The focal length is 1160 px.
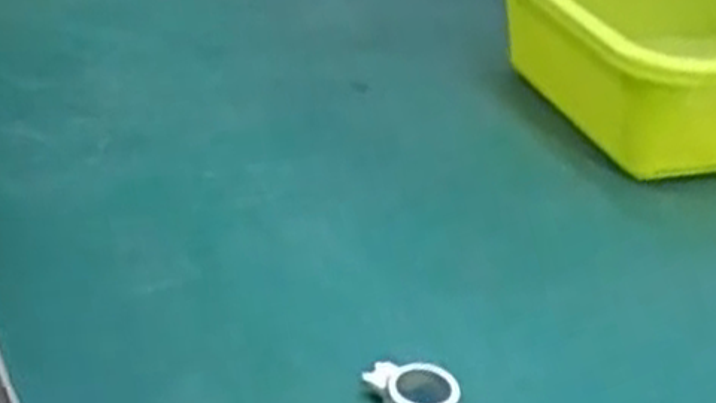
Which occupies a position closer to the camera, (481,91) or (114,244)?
(114,244)

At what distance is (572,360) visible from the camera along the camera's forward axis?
446 millimetres

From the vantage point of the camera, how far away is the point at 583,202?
0.558m

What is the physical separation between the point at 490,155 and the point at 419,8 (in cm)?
16.7

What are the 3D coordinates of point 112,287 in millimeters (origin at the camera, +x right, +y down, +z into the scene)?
(-93, 32, 445)

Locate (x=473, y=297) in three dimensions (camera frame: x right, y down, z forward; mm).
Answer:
(47, 39, 471)

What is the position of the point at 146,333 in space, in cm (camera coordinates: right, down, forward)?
(-7.5, 4.7, 42.2)

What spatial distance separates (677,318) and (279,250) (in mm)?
164

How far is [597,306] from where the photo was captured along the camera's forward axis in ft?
1.554

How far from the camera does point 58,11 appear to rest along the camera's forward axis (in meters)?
0.650

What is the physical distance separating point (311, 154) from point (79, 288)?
142 millimetres

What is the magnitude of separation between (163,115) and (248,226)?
113 millimetres

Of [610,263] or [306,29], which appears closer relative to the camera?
[610,263]

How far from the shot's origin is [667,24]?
73.7cm

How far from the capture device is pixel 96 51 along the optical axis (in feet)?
2.014

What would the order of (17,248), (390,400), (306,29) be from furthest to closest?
(306,29), (17,248), (390,400)

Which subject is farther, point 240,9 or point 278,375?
point 240,9

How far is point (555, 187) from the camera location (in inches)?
22.56

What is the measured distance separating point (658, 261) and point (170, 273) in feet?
0.705

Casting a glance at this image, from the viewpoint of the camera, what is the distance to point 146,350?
1.363 feet

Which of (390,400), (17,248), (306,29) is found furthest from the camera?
(306,29)

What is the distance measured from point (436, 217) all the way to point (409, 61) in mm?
150

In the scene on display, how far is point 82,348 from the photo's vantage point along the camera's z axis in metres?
0.416
